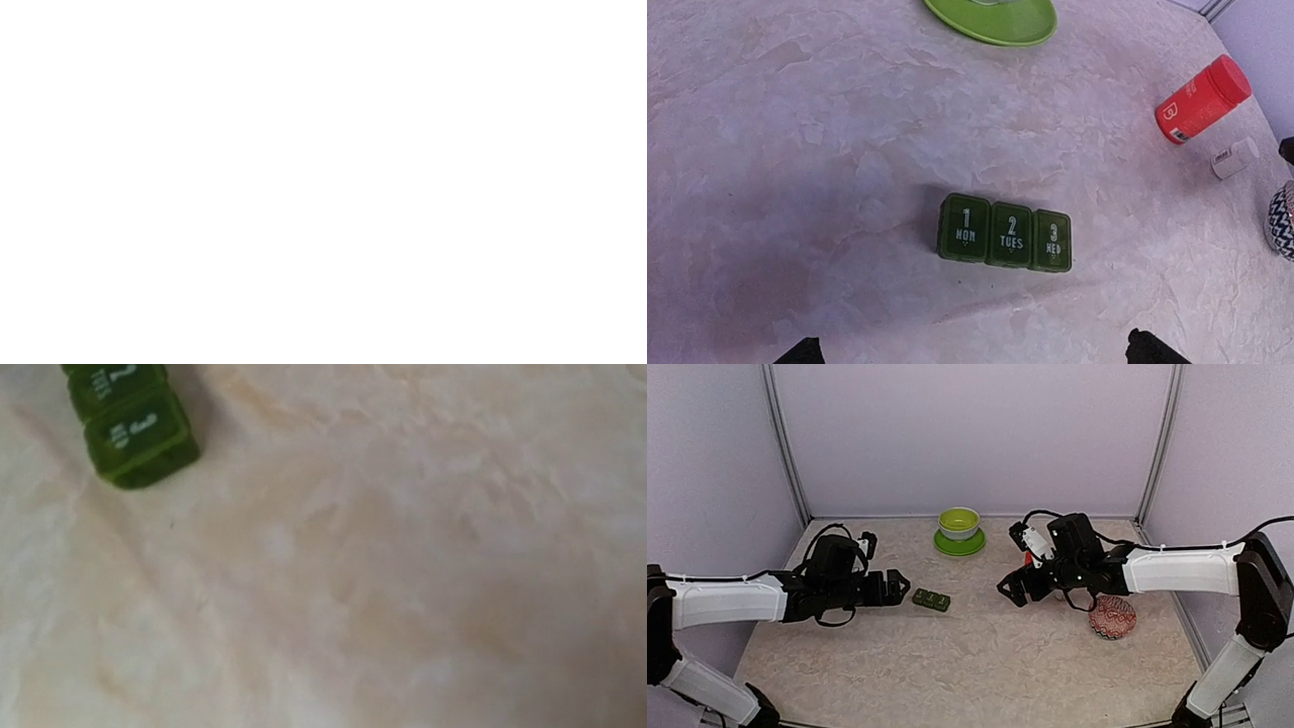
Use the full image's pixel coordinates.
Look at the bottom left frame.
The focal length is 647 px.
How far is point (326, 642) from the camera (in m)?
0.230
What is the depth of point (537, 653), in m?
0.221
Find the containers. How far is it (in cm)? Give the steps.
Location: (126, 394)
Opposite edges: (77, 416), (168, 376)
Size in the image = sqrt((168 - 77)**2 + (416 - 376)**2) = 99 px
Physical size ~ 4.2 cm
Distance = focal length * physical size / size in the image = 647 * 4.2 / 99 = 27.4 cm
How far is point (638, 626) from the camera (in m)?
0.221
